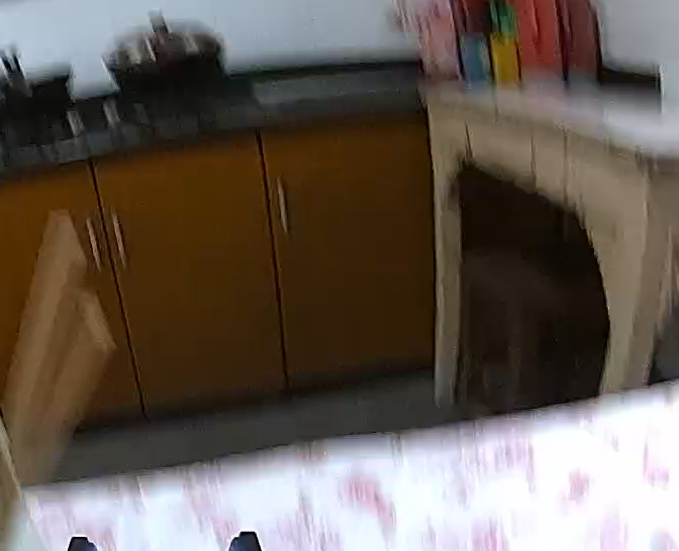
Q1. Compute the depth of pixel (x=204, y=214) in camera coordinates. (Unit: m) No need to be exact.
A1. About 1.4 metres.

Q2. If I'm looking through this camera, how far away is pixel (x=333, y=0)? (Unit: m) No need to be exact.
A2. About 1.9 metres.

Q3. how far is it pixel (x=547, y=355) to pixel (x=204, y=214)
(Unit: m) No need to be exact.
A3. About 0.8 metres.

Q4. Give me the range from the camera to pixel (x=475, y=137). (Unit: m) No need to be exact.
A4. About 1.2 metres.

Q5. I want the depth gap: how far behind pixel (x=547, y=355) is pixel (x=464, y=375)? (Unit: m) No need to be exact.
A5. About 0.2 metres.

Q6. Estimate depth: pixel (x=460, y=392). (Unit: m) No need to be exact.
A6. About 1.6 metres.

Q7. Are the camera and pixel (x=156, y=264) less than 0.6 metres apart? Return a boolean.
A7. False

